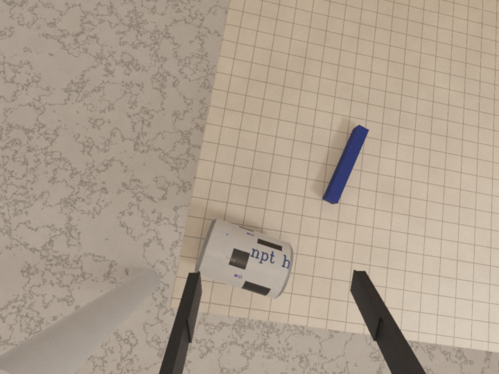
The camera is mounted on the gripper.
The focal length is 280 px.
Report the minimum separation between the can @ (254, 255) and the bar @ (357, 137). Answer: 4 inches
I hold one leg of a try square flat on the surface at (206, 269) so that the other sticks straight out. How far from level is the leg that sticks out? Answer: 50°
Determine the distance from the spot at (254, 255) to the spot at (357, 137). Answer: 9 inches
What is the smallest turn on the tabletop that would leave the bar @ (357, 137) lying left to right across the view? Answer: 64°
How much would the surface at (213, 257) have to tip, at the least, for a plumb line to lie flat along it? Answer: 78°
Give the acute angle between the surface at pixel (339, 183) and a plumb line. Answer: 90°
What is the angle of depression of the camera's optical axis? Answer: 80°
